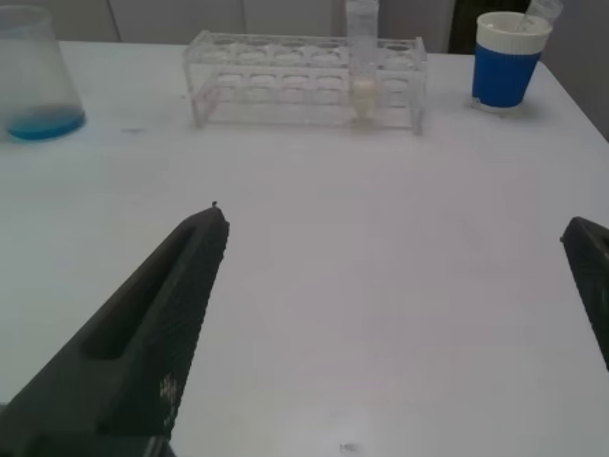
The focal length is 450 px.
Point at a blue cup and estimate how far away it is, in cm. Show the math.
Pixel: (508, 45)
Edges: (474, 59), (536, 64)
Apparent size = √((536 − 474)² + (64 − 59)²) = 62 px
Actual size ≈ 6.4 cm
Depth = focal length × actual size / apparent size = 450 × 6.4 / 62 = 46.5 cm
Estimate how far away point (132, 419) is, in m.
0.07
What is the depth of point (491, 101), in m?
0.50
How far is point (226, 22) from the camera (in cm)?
128.2
